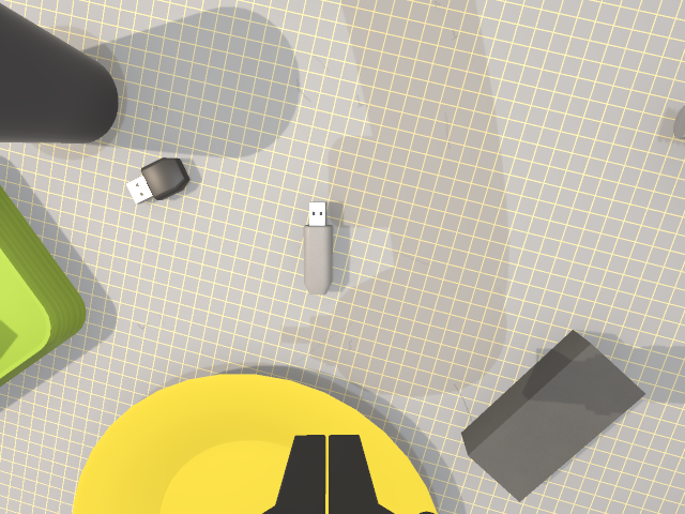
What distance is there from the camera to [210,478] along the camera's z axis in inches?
10.36

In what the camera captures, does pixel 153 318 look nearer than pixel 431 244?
No

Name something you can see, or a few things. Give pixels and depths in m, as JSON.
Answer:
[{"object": "plug", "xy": [318, 251], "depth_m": 0.227}, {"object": "block", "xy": [549, 416], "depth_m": 0.220}]

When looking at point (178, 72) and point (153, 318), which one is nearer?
point (178, 72)

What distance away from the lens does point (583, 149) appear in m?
0.22

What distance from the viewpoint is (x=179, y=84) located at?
235 mm

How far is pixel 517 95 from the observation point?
219mm

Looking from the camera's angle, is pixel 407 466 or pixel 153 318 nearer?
pixel 407 466

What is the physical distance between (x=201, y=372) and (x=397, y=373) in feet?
0.37

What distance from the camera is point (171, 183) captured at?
0.764 feet

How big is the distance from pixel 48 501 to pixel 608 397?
33.0 cm

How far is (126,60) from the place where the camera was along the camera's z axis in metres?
0.24

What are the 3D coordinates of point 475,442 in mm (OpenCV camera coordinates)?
(68, 95, 229)

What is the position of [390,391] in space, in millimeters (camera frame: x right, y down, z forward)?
(26, 74, 248)

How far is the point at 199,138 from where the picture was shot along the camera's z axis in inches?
9.37

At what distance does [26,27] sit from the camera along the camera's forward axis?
0.18m

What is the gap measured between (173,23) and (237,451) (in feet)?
0.77

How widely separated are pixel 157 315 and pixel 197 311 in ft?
0.08
